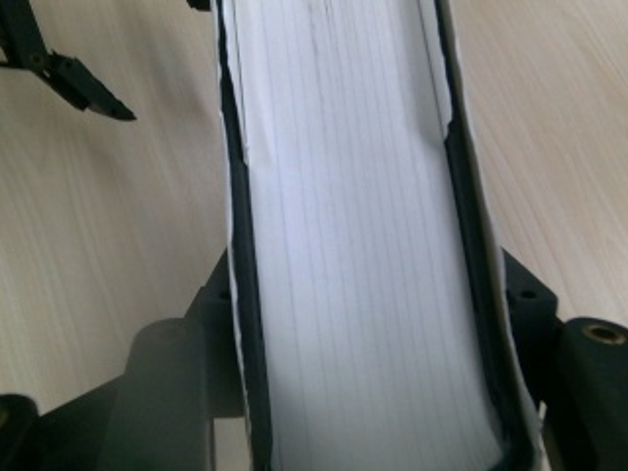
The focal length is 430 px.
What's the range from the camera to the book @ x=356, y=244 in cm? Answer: 7.5 cm
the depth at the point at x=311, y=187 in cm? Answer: 7.7 cm
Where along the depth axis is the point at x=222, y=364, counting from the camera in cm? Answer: 7.6 cm
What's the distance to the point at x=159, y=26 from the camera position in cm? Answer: 29.1 cm
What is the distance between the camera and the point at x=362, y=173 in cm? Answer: 7.7 cm
